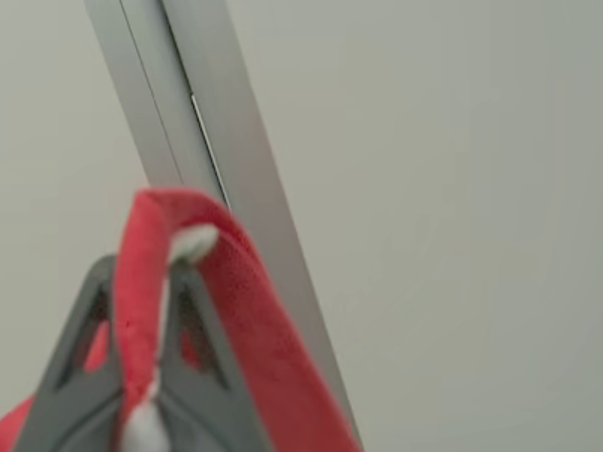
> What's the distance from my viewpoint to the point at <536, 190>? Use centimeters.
40.1 cm.
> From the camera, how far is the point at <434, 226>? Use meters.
0.410 m.
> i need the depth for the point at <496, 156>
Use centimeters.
39.8 cm.
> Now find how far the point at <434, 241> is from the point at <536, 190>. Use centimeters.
5.5 cm.
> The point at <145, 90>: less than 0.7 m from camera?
Yes.
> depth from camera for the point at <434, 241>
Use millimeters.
412 mm.
